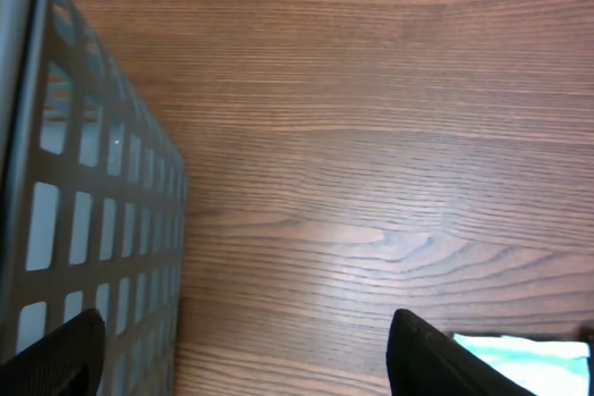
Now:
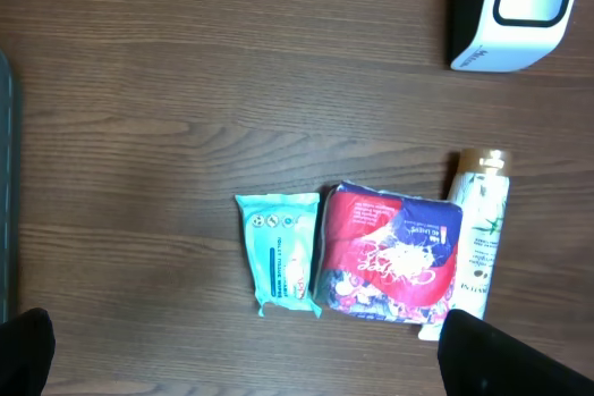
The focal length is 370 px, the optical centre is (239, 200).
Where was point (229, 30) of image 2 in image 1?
[438, 112]
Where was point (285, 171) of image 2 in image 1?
[519, 301]
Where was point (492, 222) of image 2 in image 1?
out of view
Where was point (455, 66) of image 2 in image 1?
out of view
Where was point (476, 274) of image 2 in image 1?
out of view
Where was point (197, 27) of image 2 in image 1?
[396, 110]
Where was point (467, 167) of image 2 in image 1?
out of view
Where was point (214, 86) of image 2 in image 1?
[419, 184]
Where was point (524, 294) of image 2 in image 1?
out of view
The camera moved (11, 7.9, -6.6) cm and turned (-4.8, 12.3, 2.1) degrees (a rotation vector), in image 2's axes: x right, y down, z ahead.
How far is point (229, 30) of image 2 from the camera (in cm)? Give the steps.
Match in image 1: (438, 112)
Lens distortion: small
Corrected for the turn = (438, 112) rotated by (4.8, -12.3, -2.1) degrees = (345, 82)
Parallax in x = 345 − 229 = 116 px
Pixels from centre = 345 − 239 = 106 px
Depth = (focal length × move right − pixels from centre × move ahead) / parallax = (370 × 11 − 106 × (-6.6)) / 116 = (4070 − (-699.6)) / 116 = 4769.6 / 116 = 41.1 cm
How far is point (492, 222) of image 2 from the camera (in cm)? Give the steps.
Match in image 1: out of view, so can't triangulate
Depth by eye ≈ 37.2 cm
